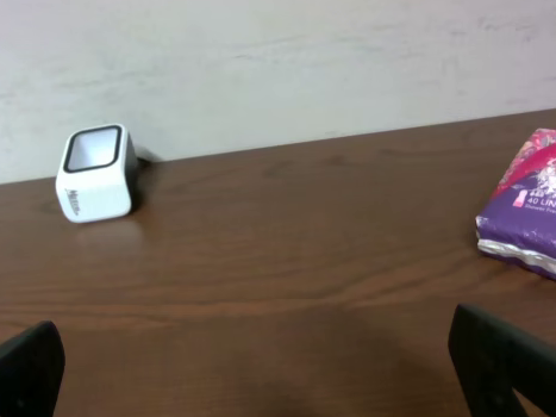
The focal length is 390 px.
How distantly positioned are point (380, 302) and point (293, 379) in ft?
0.326

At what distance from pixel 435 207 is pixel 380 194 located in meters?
0.061

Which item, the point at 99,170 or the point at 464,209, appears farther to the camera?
the point at 99,170

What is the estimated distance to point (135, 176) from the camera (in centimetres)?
54.1

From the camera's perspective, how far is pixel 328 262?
0.369 m

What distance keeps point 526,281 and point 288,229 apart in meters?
0.214

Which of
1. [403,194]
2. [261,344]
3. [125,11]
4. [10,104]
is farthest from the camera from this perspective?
[10,104]

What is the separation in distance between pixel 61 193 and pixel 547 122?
2.202ft

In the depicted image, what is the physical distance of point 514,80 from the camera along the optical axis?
594 millimetres

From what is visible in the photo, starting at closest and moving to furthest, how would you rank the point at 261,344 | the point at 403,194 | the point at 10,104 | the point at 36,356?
the point at 36,356 → the point at 261,344 → the point at 403,194 → the point at 10,104

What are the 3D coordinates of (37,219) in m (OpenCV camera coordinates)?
(-0.330, 0.016, 0.501)

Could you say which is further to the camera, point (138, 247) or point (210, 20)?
point (210, 20)

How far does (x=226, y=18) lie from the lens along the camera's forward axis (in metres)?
0.522

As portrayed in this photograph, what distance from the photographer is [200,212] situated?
0.471 metres

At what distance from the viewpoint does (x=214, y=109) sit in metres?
0.584

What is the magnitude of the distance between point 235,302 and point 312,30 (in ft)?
1.291

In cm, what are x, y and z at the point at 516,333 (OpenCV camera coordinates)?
(4.8, 2.5, 8.2)

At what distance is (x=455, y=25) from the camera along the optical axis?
0.548m

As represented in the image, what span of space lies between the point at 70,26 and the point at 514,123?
0.653 meters

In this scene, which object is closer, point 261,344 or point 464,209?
point 261,344

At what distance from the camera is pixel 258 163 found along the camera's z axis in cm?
57.4

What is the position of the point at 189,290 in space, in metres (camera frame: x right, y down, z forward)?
(-0.082, 0.076, 0.354)

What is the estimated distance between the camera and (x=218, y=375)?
10.82 inches
